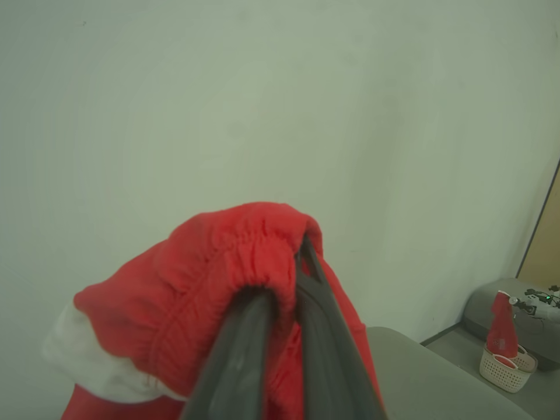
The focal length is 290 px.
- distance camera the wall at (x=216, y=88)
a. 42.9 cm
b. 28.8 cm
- a
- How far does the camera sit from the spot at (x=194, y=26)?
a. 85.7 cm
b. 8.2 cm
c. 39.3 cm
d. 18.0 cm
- c
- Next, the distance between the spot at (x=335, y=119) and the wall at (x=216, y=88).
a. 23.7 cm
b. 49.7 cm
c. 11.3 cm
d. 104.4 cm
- a
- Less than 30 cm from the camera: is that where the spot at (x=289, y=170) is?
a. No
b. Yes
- a
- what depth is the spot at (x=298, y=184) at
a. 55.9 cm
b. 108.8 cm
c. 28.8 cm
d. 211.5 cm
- a
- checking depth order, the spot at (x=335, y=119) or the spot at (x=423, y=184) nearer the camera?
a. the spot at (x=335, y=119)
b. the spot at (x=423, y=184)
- a
